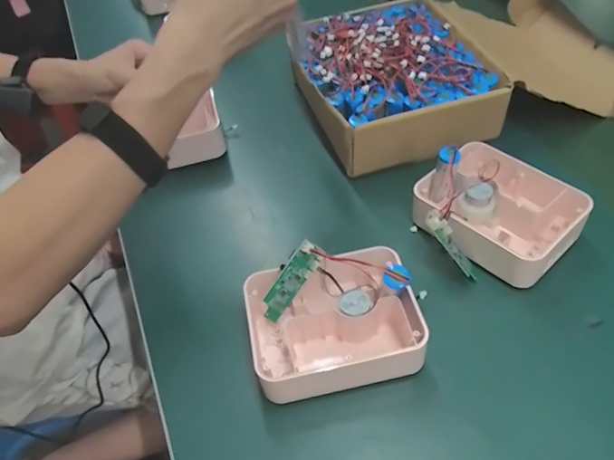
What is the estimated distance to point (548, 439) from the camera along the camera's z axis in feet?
1.214

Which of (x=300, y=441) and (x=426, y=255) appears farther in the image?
(x=426, y=255)

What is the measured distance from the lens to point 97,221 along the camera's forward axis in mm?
393

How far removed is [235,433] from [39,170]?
0.237 meters

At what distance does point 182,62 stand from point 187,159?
0.639 feet

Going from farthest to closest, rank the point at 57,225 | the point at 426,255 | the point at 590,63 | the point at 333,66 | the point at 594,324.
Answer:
the point at 590,63 → the point at 333,66 → the point at 426,255 → the point at 594,324 → the point at 57,225

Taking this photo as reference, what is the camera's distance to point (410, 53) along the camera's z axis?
561mm

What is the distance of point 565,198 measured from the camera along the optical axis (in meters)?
0.462

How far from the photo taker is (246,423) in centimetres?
40.8

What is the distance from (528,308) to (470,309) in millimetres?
46

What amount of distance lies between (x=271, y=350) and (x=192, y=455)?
0.312 feet

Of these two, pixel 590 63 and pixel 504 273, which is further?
pixel 590 63

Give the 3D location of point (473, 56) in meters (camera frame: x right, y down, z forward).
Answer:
(0.174, -0.182, 0.566)

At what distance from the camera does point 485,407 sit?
39.1cm

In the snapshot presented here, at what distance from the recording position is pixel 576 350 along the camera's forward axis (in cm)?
41.0

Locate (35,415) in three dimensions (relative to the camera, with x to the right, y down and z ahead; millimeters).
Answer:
(-324, 221, 644)

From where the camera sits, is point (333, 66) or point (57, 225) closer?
point (57, 225)

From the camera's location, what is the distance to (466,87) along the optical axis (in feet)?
1.757

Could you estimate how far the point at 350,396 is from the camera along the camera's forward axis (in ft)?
1.343

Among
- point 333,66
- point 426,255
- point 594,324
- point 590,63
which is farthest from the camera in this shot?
point 590,63

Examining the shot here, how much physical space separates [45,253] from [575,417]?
0.390 m

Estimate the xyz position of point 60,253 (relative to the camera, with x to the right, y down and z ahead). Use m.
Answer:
(-0.178, 0.017, 0.390)

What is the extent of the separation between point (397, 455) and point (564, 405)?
0.407ft
